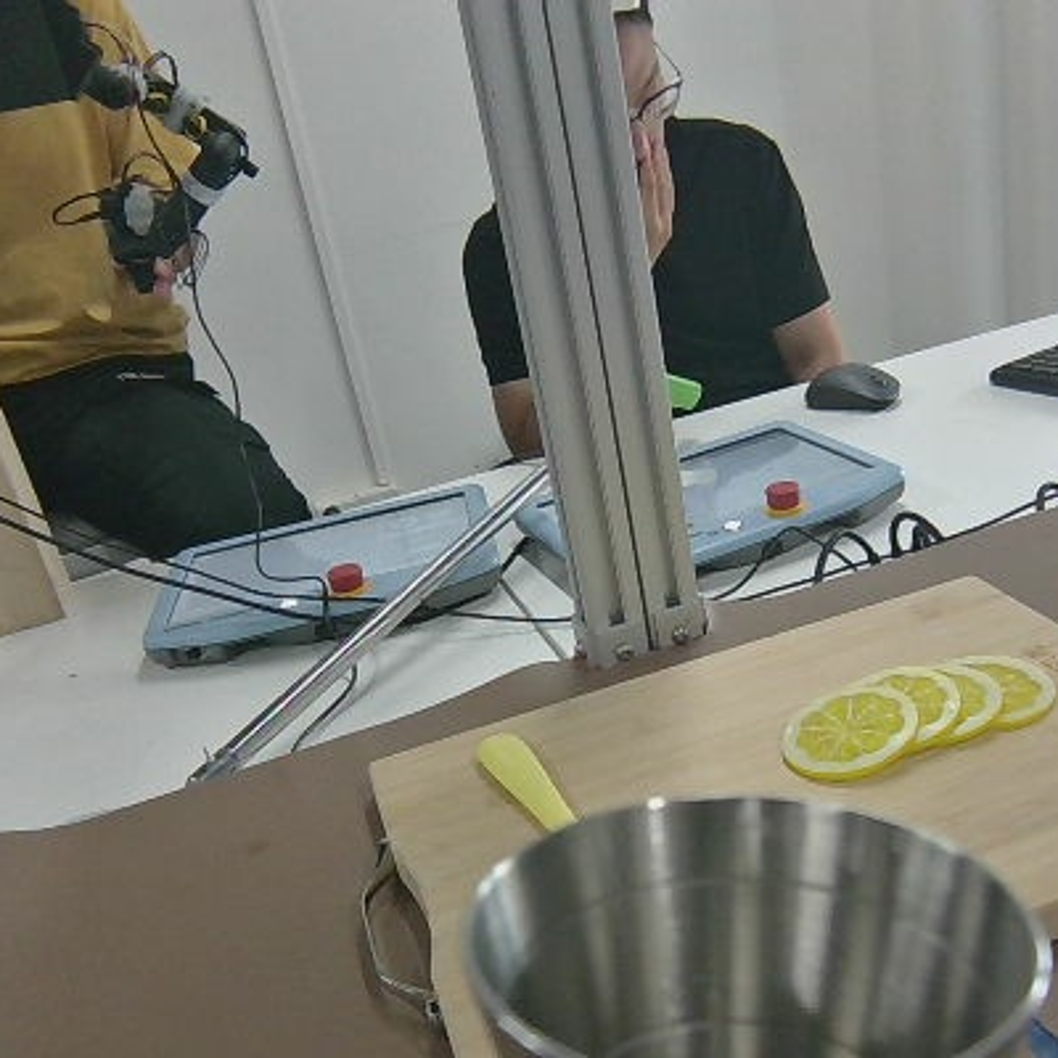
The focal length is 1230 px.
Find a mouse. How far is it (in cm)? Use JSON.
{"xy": [855, 384], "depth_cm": 131.7}
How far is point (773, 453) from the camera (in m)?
1.14
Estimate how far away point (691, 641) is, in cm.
65.5
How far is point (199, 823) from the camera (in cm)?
58.2
